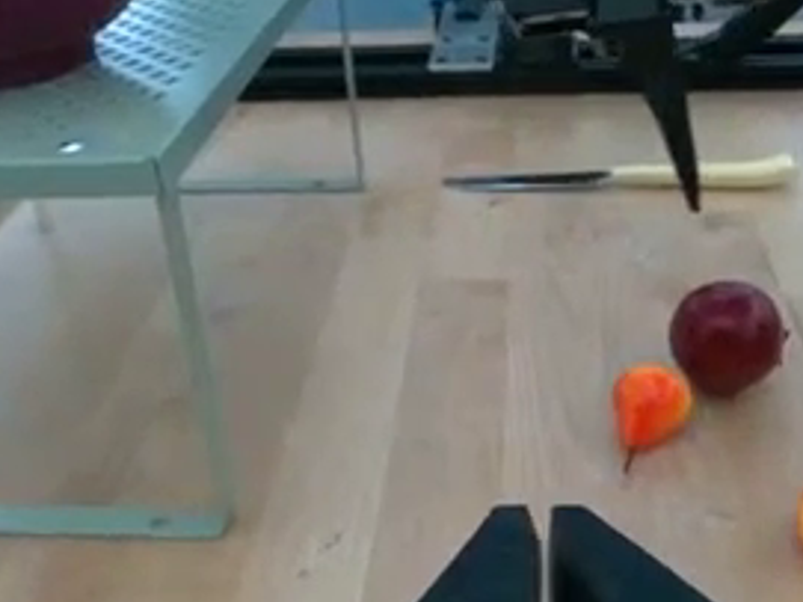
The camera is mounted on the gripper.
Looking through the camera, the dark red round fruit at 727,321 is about 399 millimetres away.
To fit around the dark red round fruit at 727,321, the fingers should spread 47 millimetres.
